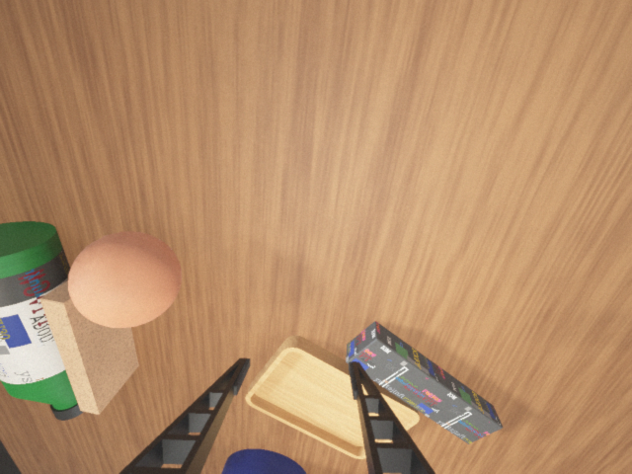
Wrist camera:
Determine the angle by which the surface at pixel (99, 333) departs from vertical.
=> ~0 deg
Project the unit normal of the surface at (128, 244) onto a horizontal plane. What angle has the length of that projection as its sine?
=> ~82 deg
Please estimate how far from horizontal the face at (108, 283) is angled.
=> ~36 deg
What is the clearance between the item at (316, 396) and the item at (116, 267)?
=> ~0.096m
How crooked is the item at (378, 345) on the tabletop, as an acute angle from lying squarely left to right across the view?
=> ~37 deg
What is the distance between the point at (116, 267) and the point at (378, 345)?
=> ~0.185m
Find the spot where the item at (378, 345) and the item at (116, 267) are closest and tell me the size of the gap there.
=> ~0.140m
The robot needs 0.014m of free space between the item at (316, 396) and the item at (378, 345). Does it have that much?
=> no
